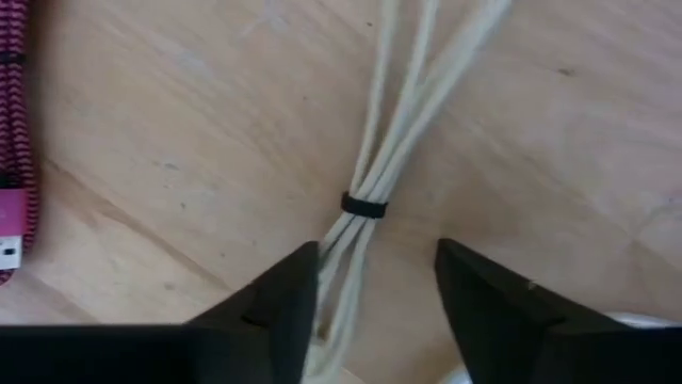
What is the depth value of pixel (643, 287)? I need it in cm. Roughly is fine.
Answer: Approx. 9 centimeters
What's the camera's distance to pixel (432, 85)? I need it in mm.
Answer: Approx. 87 millimeters
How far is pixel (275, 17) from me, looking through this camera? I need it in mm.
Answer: Approx. 89 millimeters
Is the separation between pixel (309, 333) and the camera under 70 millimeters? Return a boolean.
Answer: False
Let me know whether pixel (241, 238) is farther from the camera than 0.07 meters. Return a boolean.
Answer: True
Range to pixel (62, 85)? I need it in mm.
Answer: Approx. 103 millimeters
